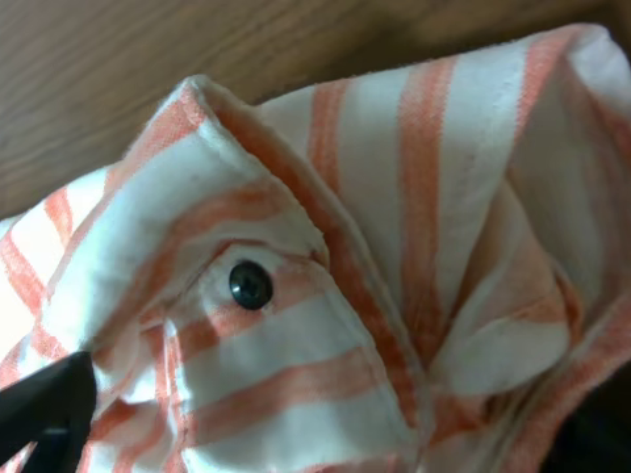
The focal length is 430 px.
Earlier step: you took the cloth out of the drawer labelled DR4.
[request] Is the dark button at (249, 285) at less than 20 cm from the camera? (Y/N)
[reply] Y
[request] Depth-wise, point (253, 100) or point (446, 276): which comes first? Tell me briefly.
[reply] That's point (446, 276).
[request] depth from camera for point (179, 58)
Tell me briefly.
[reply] Maybe 14.7 cm.
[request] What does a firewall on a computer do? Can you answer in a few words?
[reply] Blocks unwanted network traffic
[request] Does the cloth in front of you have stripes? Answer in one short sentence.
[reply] Yes, the cloth has stripes.
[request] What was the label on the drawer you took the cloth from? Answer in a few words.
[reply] DR4
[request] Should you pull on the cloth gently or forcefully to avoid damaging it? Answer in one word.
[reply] Gently
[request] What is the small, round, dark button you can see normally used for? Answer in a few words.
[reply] Fastening clothing or fabric
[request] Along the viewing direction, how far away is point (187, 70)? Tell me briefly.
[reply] I'd estimate 14.5 cm.
